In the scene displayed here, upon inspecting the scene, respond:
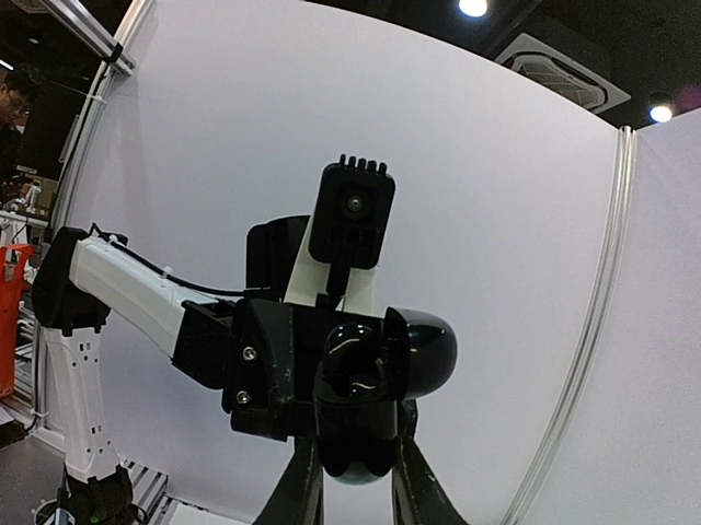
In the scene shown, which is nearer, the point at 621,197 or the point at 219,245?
the point at 219,245

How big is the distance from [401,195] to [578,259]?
375 mm

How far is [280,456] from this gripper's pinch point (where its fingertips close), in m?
0.593

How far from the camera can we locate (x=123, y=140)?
54.7 cm

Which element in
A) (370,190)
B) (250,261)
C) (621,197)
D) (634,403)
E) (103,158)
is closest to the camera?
(370,190)

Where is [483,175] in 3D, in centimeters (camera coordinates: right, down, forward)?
(22.6, -14.8, 60.6)

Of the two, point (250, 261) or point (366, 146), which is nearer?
point (250, 261)

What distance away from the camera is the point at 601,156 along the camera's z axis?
630 millimetres

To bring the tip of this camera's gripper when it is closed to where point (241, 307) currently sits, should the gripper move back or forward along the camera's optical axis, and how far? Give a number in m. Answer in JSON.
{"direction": "forward", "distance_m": 0.087}

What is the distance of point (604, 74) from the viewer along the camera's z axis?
187.2 centimetres

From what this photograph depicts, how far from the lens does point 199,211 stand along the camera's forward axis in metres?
0.565

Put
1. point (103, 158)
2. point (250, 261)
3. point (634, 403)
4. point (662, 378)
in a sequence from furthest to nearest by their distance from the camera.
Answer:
point (103, 158), point (634, 403), point (662, 378), point (250, 261)

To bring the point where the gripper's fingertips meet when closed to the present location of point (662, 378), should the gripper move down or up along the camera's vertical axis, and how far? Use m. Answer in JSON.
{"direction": "down", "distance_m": 0.137}

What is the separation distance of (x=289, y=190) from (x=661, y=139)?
0.716 metres

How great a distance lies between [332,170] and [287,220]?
98 mm

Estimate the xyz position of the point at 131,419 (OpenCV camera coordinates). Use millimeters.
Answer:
(-408, 293, 568)

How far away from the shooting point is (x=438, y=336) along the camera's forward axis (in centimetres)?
8.3

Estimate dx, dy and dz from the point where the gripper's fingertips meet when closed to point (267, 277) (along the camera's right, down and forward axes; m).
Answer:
(-0.063, -0.041, 0.176)

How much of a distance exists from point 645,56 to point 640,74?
146mm

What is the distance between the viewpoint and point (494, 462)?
0.635 meters

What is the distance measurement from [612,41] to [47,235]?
3.039 metres

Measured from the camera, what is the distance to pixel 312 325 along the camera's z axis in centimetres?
17.7

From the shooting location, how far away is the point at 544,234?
622mm

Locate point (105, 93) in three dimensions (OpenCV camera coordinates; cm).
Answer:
(-44.8, -30.6, 53.0)

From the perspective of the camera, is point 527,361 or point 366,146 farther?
point 527,361

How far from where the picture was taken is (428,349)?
0.081 metres

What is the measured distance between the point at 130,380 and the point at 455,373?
1.894 feet
